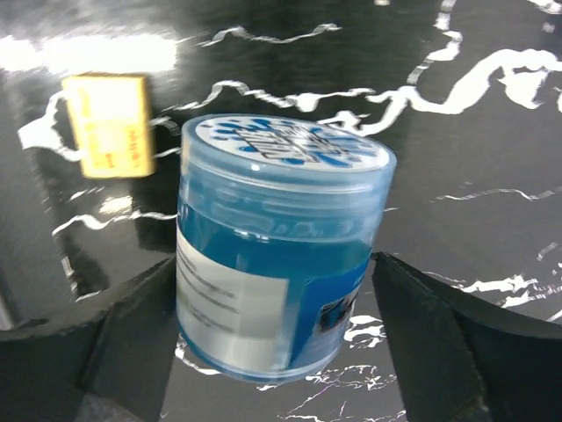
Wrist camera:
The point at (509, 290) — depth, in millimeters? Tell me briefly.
The point at (509, 290) has a depth from the camera of 211 millimeters.
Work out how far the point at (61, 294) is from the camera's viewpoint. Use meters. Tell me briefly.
Measured from the camera, the point at (61, 294) is 0.152 meters away.
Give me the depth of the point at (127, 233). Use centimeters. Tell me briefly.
Along the camera's viewing axis, the point at (127, 233) is 14.4 centimeters out.
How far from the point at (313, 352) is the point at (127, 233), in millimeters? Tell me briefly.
The distance of the point at (127, 233) from the point at (313, 352) is about 90 millimeters.
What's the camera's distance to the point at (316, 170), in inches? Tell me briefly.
Looking through the camera, the point at (316, 170) is about 3.4 inches away.
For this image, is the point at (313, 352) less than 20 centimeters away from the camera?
Yes.
